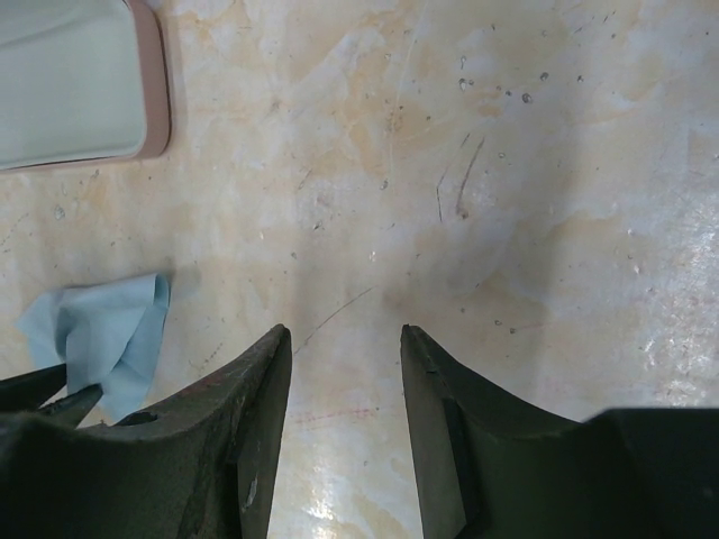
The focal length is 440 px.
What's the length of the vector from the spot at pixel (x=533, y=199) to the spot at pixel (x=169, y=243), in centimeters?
16.9 cm
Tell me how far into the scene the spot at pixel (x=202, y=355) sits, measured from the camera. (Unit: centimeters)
22.1 cm
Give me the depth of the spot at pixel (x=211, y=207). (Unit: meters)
0.201 m
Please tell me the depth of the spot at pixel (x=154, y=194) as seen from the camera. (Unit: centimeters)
21.6 cm
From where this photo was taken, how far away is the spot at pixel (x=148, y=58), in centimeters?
19.0 cm
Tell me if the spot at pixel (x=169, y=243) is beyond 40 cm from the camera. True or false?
false
